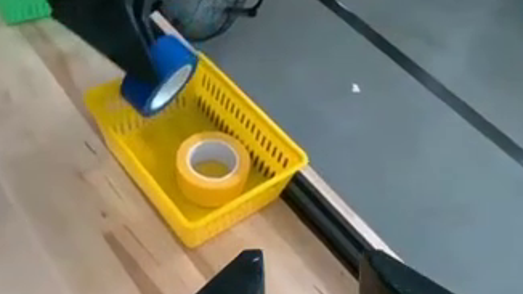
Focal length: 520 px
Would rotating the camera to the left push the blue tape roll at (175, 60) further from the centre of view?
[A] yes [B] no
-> [B] no
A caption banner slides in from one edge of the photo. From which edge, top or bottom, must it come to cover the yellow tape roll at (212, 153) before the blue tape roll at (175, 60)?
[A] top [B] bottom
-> [B] bottom
